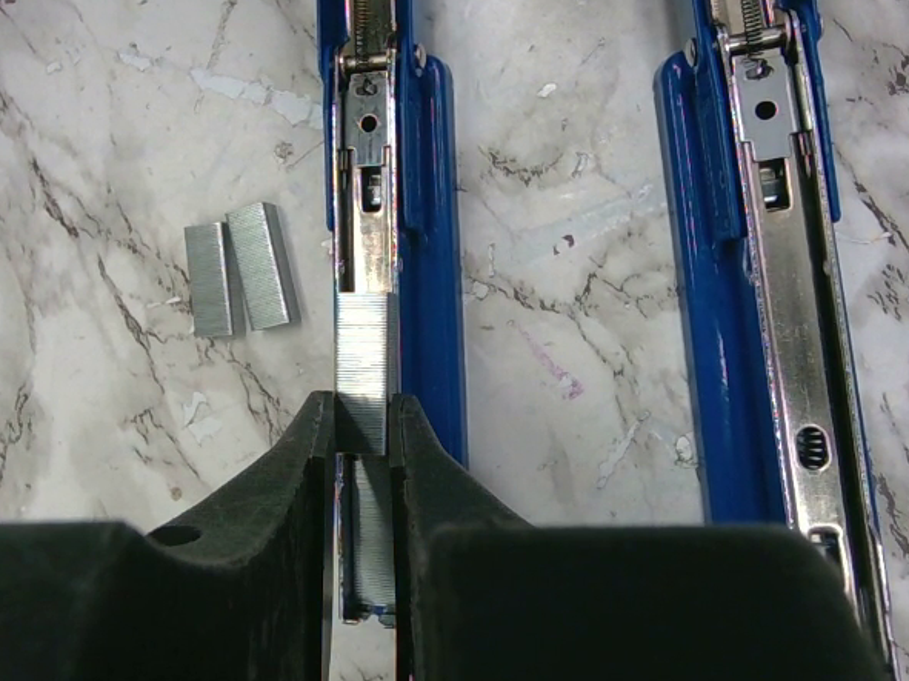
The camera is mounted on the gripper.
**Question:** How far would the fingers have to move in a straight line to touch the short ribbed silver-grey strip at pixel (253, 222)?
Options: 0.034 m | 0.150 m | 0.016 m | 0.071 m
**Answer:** 0.071 m

